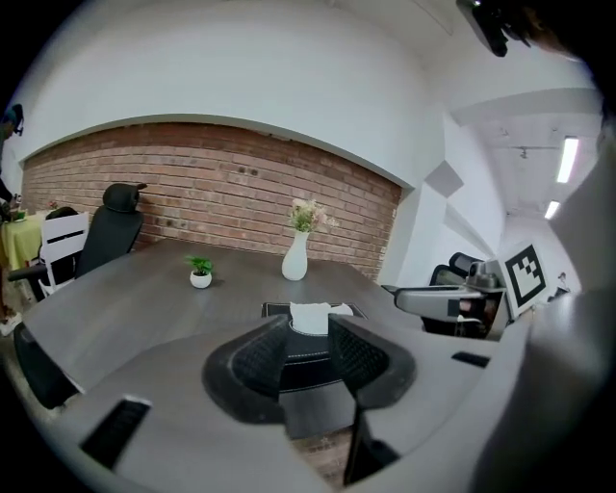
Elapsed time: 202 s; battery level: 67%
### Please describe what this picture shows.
A wide-angle view from a gripper-mounted camera shows a grey table holding a small potted plant, a vase of flowers and a black holder with white tissue, with a brick wall and office chairs nearby.

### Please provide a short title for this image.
Gripper Above an Office Table

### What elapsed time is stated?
202 s

### how much deeper in the frame is the surface at 299,186 than the tissue box at 271,309
No need to be exact.
It's 57 centimeters farther away.

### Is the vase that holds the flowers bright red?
No, the vase is white.

